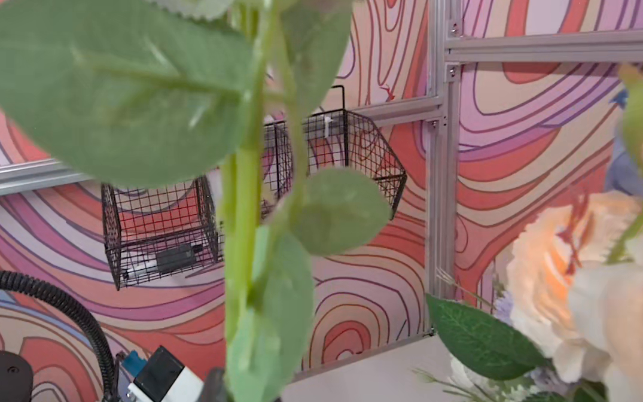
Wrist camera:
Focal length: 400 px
(1) how far away is point (615, 241) from the camera in this shot
(Unit: mm) No need to be exact. Spell it out.
Solution: One hundred forty millimetres
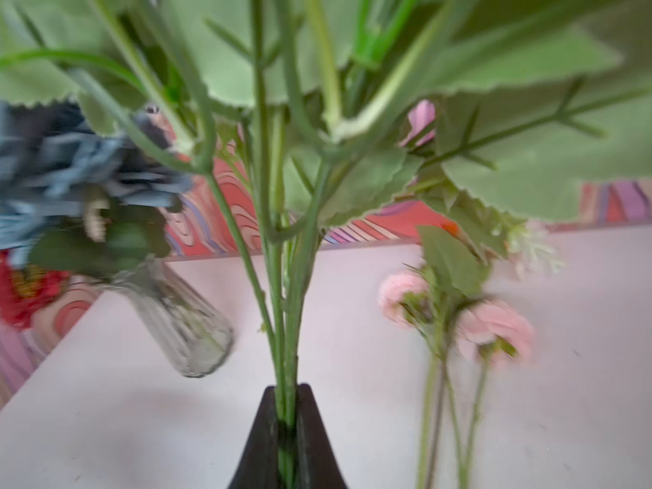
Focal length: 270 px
(2) how far away is point (412, 313) from the camera in this shot
(Unit: mm) No need to be exact. Spell it out.
Solution: Three hundred ninety-one millimetres
